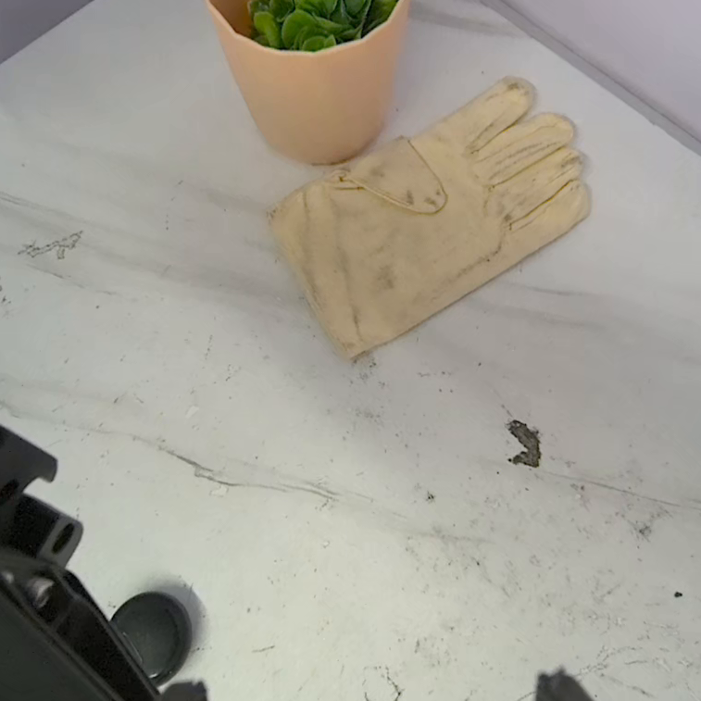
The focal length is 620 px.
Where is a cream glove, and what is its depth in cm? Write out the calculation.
Location: (442, 207)
Opposite edges: (303, 287), (570, 143)
Size in pixels = √((570 − 303)² + (287 − 143)²) = 303 px
Real size ≈ 23.7 cm
Distance from the camera = focal length × real size / size in pixels = 620 × 23.7 / 303 = 48.5 cm
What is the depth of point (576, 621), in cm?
37.9
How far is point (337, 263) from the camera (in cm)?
46.1
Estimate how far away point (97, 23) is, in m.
0.556
